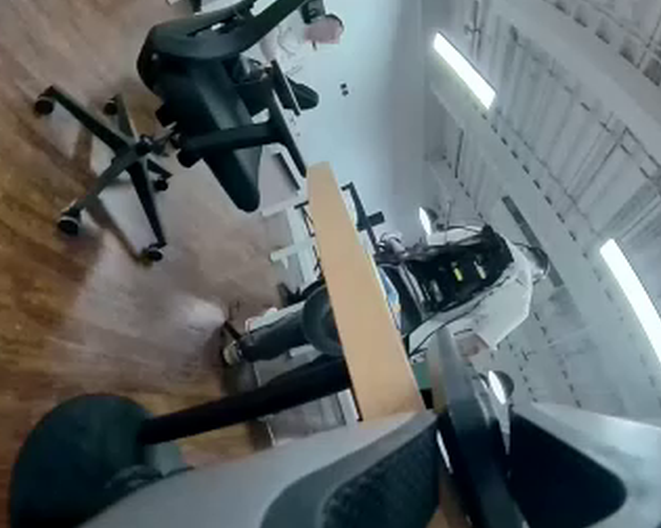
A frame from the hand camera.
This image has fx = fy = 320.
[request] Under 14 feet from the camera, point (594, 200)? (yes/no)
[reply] yes
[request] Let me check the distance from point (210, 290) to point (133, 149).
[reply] around 2.8 feet
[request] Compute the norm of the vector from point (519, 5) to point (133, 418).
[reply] around 12.3 feet
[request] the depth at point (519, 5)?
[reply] around 6.7 feet
